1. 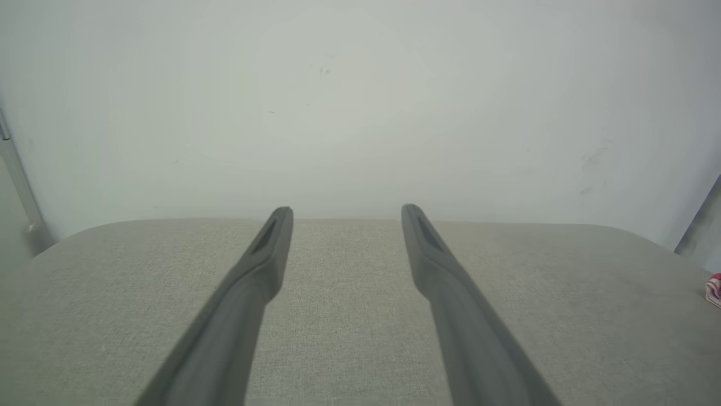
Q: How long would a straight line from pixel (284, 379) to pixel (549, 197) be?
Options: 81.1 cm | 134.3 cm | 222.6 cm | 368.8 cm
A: 81.1 cm
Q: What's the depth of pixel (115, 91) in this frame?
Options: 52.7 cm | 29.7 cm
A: 52.7 cm
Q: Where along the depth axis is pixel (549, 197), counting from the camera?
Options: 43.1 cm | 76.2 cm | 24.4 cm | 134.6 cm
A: 76.2 cm
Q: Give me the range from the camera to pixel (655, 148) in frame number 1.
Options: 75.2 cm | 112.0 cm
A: 75.2 cm
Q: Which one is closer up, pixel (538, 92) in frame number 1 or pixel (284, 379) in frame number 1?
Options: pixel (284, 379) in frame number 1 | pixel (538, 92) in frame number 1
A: pixel (284, 379) in frame number 1
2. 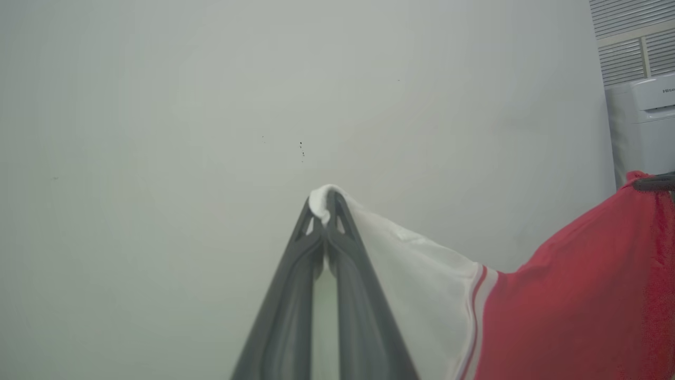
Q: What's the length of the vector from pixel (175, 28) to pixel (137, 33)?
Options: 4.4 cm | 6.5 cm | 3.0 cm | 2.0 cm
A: 6.5 cm
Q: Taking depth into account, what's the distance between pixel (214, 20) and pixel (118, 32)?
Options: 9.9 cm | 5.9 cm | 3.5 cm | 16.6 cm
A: 16.6 cm
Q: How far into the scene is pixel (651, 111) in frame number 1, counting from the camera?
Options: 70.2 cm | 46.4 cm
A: 70.2 cm
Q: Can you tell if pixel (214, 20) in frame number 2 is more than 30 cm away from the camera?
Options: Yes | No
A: Yes
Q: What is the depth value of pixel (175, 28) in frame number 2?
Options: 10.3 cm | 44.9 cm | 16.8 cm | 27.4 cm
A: 44.9 cm
